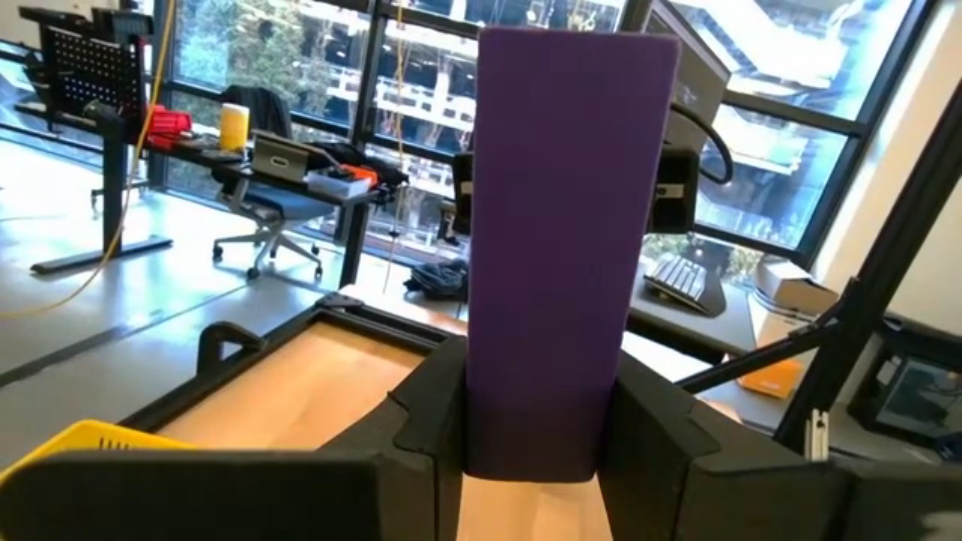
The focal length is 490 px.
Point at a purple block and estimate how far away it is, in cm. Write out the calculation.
Position in the image: (564, 226)
Opposite edges: (471, 252), (638, 260)
Size in pixels = √((638 - 471)² + (260 - 252)²) = 167 px
True size ≈ 2.7 cm
Depth = focal length · true size / size in pixels = 490 · 2.7 / 167 = 7.9 cm
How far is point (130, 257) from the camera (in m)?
2.758
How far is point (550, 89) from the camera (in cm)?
6.8
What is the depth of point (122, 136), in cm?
199.4
